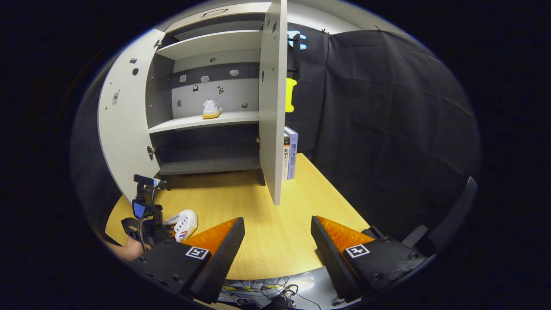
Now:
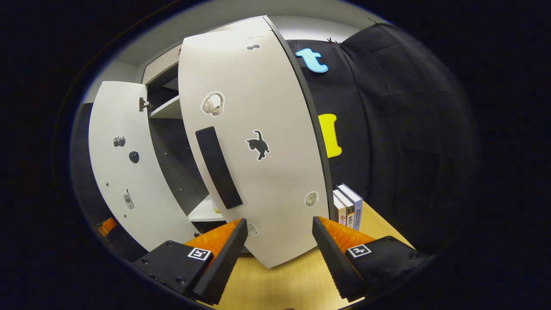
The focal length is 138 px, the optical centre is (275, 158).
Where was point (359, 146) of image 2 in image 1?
[310, 111]
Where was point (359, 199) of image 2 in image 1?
[294, 134]
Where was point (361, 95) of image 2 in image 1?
[327, 73]
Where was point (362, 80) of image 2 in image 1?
[333, 63]
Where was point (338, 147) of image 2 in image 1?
[292, 106]
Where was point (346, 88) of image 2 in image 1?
[315, 64]
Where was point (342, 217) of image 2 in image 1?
[278, 148]
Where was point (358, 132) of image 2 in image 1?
[313, 100]
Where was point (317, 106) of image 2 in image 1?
hidden
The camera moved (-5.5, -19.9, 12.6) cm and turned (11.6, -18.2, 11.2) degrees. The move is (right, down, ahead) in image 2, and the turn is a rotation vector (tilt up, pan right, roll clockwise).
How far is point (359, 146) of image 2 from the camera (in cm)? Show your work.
Same point in image 1: (310, 111)
Lens distortion: too large to triangulate
Depth ≈ 80.9 cm
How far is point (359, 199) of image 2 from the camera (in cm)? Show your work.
Same point in image 1: (294, 134)
Lens distortion: too large to triangulate
Depth ≈ 39.9 cm
